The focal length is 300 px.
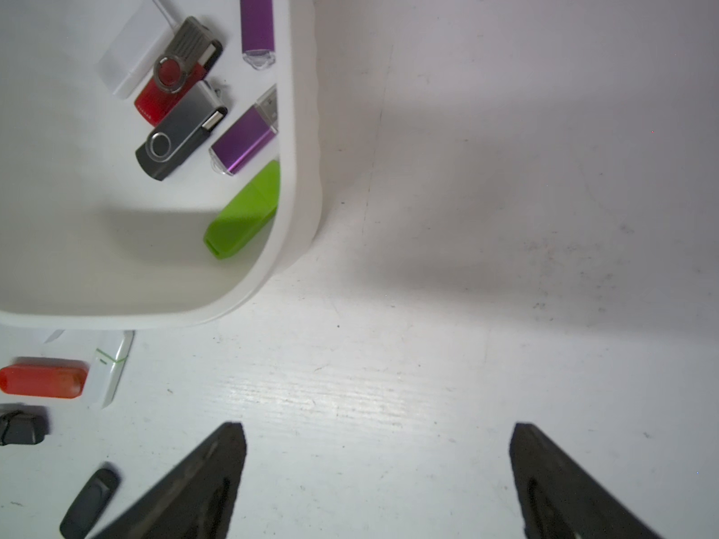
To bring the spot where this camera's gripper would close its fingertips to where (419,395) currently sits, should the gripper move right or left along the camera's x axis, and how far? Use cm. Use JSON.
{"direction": "right", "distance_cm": 3.0}

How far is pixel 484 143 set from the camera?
0.147 m

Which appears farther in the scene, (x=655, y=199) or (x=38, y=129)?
(x=38, y=129)

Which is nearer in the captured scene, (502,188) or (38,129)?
(502,188)

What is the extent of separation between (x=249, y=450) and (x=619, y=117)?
25.6 centimetres

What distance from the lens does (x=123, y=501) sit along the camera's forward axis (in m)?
0.206

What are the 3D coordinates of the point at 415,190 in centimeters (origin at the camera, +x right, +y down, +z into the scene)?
(2.9, -3.8, 15.4)

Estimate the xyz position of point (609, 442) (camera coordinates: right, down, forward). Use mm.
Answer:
(126, 81, 149)

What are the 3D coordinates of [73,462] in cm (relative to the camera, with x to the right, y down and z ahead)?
(-19.3, 12.2, 21.0)

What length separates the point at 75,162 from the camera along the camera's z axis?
0.616ft

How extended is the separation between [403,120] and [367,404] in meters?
0.143

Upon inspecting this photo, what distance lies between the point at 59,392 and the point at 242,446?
0.182 m

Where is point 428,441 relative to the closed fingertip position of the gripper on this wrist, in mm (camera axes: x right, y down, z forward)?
(35, 38, 70)

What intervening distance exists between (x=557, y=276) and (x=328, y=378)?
0.426 feet

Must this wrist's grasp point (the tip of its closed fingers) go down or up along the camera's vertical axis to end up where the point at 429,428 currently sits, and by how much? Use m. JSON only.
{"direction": "down", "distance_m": 0.031}

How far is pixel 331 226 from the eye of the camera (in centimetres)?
16.3

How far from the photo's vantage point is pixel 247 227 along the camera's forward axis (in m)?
0.161

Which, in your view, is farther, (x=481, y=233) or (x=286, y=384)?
(x=286, y=384)

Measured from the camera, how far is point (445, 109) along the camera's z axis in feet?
0.487

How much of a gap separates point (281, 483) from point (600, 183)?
0.754 feet

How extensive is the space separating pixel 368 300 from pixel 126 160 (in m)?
0.162

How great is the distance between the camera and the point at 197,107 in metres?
0.160

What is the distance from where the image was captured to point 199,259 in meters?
0.179

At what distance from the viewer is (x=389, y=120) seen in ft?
0.503

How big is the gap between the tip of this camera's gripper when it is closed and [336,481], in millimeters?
105
